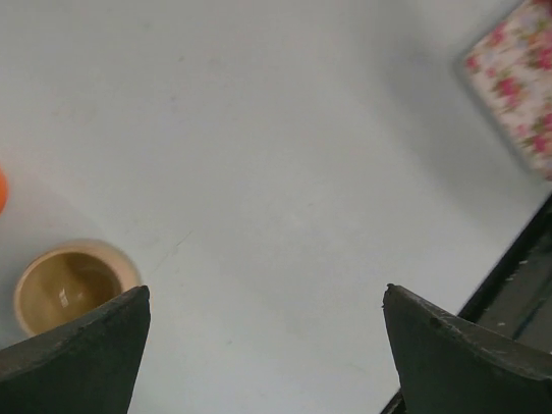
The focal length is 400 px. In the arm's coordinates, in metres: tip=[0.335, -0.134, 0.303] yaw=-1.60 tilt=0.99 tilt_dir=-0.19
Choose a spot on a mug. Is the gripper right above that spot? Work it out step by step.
Mug: pixel (80, 274)
Spot straight below the gripper: (207, 287)
Error right in the image: about -0.126 m
Error up in the image: about 0.014 m
Image right, in the arm's axes = (cos(yaw), sin(yaw)) = (cos(-1.60), sin(-1.60)) = (-0.029, -1.000)
Image up, in the arm's axes = (-sin(yaw), cos(yaw)) = (1.000, -0.029)
Move = error right * image right + error up * image up = -0.126 * (-0.029, -1.000) + 0.014 * (1.000, -0.029) = (0.018, 0.126) m
Target = tip + move = (0.335, -0.134) + (0.018, 0.126) = (0.353, -0.008) m
Distance to move = sqrt(0.018^2 + 0.126^2) = 0.127 m
Lined up (within 0.02 m)? 0.127 >= 0.02, so no
